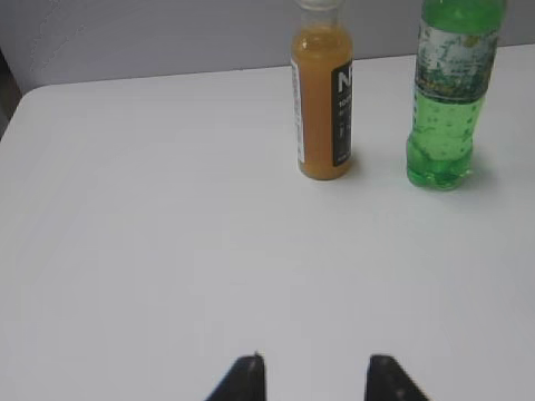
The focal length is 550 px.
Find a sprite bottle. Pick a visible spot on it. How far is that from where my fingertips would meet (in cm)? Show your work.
Where the fingertips would meet: at (314, 399), depth: about 12.0 cm
Sprite bottle: at (458, 28), depth: about 37.5 cm
Ahead = object depth - fingertip depth = 37.5 - 12.0 = 25.5 cm
Right of the fingertips: about 10.3 cm
Down from the fingertips: about -18.5 cm
Distance = sqrt(ahead^2 + right^2 + down^2) = sqrt(25.5^2 + 10.3^2 + (-18.5)^2) = 33.1 cm
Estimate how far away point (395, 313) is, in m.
0.396
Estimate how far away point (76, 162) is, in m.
0.521
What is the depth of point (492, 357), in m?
0.370
